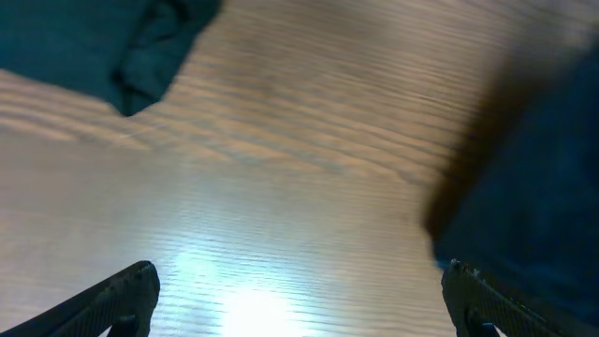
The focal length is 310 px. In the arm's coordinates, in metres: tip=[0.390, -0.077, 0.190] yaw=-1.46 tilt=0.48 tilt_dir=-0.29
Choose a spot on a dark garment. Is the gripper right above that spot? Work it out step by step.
Dark garment: at (100, 47)
Going straight down, the gripper lands at: (259, 199)
Error right in the picture ≈ -0.117 m
Error up in the picture ≈ 0.118 m
Picture right, in the arm's axes = (cos(yaw), sin(yaw)) = (cos(-1.46), sin(-1.46)) = (0.111, -0.994)
Picture up, in the arm's axes = (-sin(yaw), cos(yaw)) = (0.994, 0.111)
Move = error right × picture right + error up × picture up = -0.117 × (0.111, -0.994) + 0.118 × (0.994, 0.111) = (0.104, 0.129) m
Goal = tip + move = (0.390, -0.077) + (0.104, 0.129) = (0.494, 0.052) m
Length of the move = √(0.104² + 0.129²) = 0.166 m
Lined up (within 0.02 m)? 0.166 ≥ 0.02, so no
